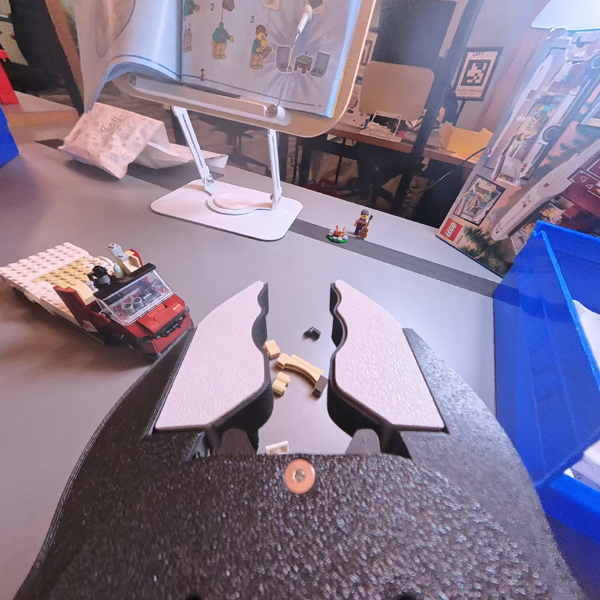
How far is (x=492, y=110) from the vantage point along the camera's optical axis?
183.7cm

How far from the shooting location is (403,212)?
6.915 feet

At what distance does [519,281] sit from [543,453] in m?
0.202

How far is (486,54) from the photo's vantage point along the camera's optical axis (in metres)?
1.832

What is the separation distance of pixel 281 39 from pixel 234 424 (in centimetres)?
36.0

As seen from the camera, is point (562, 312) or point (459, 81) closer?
point (562, 312)

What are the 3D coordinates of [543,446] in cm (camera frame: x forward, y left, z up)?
(15.1, -14.6, -8.8)

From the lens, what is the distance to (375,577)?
0.038 meters

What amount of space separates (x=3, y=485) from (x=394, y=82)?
1768 millimetres

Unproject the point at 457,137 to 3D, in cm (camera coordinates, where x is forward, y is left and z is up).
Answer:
(128.0, -80.3, 82.7)

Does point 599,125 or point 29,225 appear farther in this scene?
point 29,225

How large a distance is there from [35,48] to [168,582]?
4196mm

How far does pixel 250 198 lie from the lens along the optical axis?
0.460 meters

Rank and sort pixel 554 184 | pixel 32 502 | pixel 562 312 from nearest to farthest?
pixel 32 502 < pixel 562 312 < pixel 554 184

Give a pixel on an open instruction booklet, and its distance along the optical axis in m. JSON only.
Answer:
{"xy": [253, 48], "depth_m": 0.267}

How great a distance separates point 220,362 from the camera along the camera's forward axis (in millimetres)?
79

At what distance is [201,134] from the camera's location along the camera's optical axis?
3052 millimetres

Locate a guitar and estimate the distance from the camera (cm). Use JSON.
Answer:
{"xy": [364, 232], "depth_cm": 41.7}

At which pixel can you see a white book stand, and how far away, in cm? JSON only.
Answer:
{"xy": [227, 207], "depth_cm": 42.0}

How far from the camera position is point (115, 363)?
8.25 inches
